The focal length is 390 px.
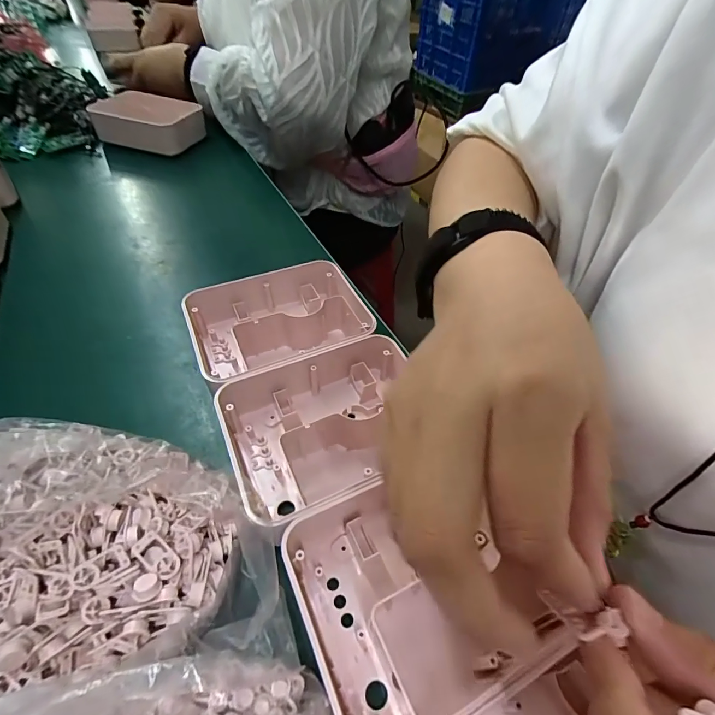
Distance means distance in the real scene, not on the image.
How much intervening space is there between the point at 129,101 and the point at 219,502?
59.2cm

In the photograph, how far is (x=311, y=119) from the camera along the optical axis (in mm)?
507

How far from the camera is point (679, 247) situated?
6.18 inches

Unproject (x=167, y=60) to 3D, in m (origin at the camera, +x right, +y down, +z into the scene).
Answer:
(-0.280, -0.437, 0.574)

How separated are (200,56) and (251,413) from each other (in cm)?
55.0

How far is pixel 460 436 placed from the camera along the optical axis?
102 mm

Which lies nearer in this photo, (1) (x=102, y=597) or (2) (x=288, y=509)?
(1) (x=102, y=597)

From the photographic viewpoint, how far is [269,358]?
31.0 centimetres

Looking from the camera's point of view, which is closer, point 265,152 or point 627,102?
point 627,102

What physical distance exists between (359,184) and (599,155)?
0.53 metres

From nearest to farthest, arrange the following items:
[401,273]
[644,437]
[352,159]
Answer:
[644,437] < [352,159] < [401,273]

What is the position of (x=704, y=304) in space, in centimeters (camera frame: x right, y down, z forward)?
(13.0, -2.0, 14.5)

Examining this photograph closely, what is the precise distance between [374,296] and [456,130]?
0.80 m

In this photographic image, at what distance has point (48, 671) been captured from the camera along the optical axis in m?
0.17

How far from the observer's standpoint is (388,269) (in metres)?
1.02

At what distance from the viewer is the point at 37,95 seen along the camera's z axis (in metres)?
0.52

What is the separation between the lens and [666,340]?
156 mm

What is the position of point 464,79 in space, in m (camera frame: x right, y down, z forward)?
(0.489, -1.277, 1.786)

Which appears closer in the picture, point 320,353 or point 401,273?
point 320,353

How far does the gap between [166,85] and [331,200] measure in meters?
0.31

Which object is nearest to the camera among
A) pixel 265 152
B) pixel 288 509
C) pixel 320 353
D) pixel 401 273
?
pixel 288 509

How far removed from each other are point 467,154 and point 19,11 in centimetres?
112.8

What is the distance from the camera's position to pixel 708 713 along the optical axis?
91 mm
